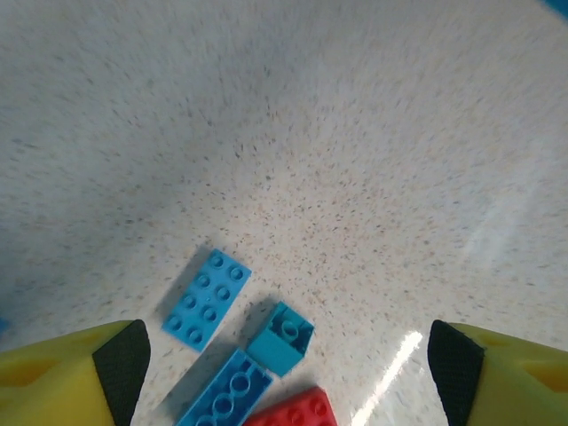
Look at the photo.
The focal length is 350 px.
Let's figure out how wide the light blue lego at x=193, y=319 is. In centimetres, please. About 3.0 cm.
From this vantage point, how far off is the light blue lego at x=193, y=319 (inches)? About 9.0 in.
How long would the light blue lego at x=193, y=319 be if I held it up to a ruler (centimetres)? About 6.2 cm.
